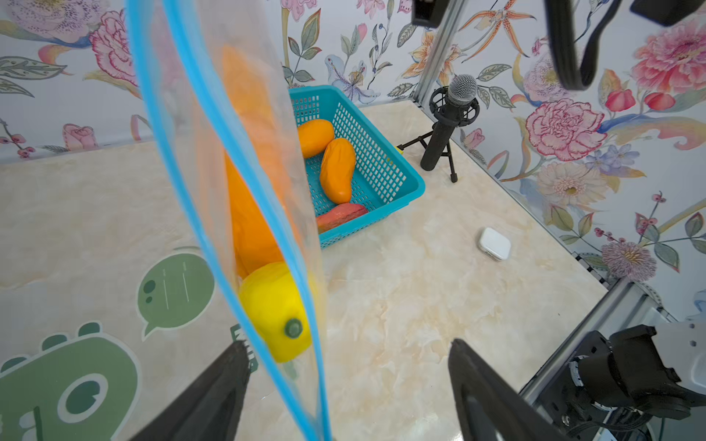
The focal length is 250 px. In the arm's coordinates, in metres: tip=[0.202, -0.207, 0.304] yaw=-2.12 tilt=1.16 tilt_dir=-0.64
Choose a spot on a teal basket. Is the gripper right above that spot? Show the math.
Teal basket: pixel (388, 184)
Going straight down, the gripper lands at: (304, 406)
Error right in the picture: about 0.129 m
Error up in the picture: about 0.347 m
Picture right, in the arm's axes = (cos(yaw), sin(yaw)) = (cos(-2.12), sin(-2.12)) = (-0.522, -0.853)
Picture up, in the arm's axes = (-sin(yaw), cos(yaw)) = (0.853, -0.522)
Move = error right * picture right + error up * picture up = 0.129 * (-0.522, -0.853) + 0.347 * (0.853, -0.522) = (0.229, -0.291) m
Goal = tip + move = (0.202, -0.207) + (0.229, -0.291) = (0.431, -0.498) m
Length of the move = sqrt(0.229^2 + (-0.291)^2) = 0.370 m
Lined up (within 0.02 m)? 0.370 >= 0.02, so no
